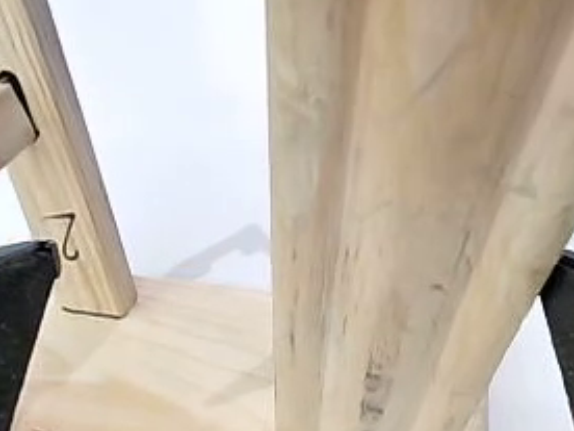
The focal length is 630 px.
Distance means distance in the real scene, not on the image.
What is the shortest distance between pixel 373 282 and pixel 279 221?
0.018 meters

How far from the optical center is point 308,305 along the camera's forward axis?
0.109m

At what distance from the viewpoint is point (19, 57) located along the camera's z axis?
9.05 inches

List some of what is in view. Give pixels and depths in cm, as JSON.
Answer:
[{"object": "leg", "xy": [475, 207], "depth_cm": 8.8}]

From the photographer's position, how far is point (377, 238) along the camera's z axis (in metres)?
0.094

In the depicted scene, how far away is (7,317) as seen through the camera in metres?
0.085

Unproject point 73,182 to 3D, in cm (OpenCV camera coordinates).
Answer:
(-8.9, -1.4, 26.8)

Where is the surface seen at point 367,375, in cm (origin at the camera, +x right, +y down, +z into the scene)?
(1.5, 3.0, 11.9)

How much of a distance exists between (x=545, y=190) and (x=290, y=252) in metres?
0.040

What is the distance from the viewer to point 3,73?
236 millimetres

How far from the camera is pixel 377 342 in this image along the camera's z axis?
111mm

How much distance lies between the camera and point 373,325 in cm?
10.9

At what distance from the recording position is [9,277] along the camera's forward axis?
0.085m
